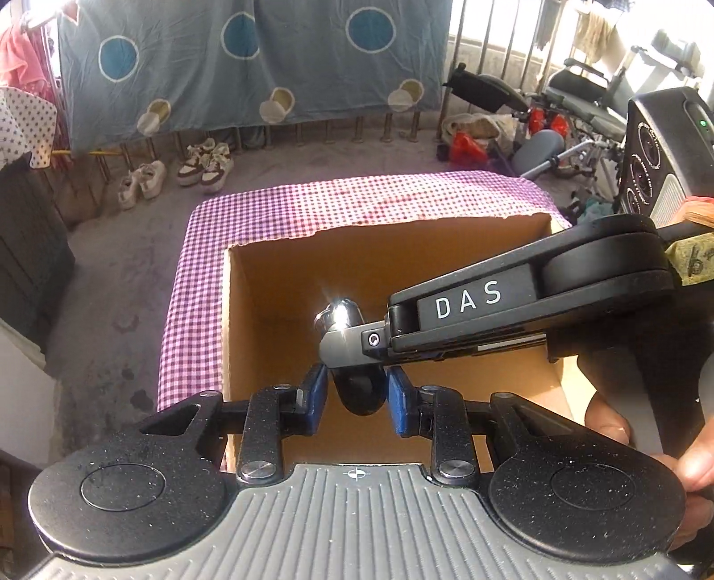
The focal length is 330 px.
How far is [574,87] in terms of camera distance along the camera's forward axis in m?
0.975

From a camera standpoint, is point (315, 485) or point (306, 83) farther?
point (306, 83)

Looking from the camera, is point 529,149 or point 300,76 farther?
point 300,76

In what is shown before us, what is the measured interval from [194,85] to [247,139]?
362 mm

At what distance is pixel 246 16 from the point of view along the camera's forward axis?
85.9 cm

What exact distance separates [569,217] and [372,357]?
46.60 inches

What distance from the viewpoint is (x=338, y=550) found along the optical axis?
4.2 centimetres

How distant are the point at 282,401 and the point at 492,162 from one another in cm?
99.3

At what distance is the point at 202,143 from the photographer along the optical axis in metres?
1.212

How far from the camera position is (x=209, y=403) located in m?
0.087

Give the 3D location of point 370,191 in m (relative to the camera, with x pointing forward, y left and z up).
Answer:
(0.446, -0.016, 0.140)

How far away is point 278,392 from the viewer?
0.098 meters

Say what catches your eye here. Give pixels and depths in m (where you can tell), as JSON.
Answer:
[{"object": "wheelchair", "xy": [580, 103], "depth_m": 0.900}, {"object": "metal ring", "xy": [357, 388]}, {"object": "purple checked cloth", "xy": [357, 201], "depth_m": 0.432}, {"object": "open cardboard box", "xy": [277, 286], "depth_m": 0.270}]

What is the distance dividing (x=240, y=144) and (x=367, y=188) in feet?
3.698

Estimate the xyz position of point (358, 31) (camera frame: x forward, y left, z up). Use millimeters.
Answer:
(1005, 4, 1017)

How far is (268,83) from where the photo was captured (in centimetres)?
110.5

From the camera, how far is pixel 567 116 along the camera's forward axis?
0.996 metres

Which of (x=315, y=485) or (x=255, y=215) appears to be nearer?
(x=315, y=485)
